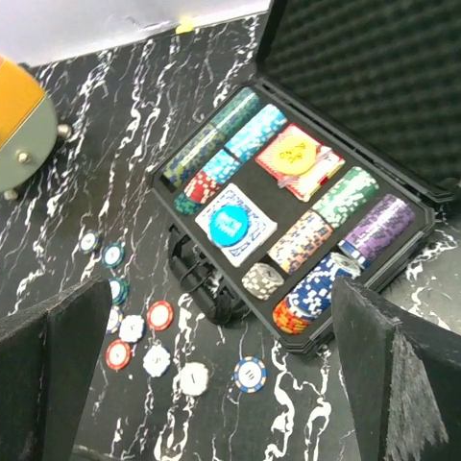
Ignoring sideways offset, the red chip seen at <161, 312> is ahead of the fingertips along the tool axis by 20 cm.
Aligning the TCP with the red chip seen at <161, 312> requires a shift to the left.
